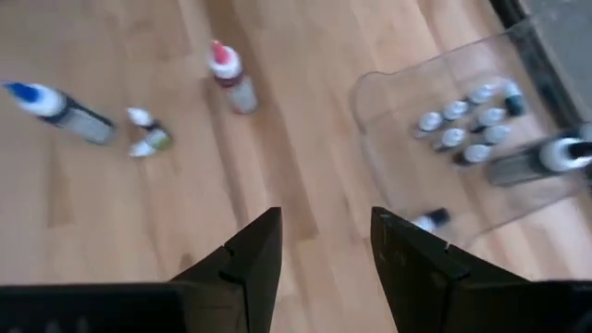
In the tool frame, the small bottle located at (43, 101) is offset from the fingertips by 0.250 m to the left, 0.016 m up and 0.186 m forward.
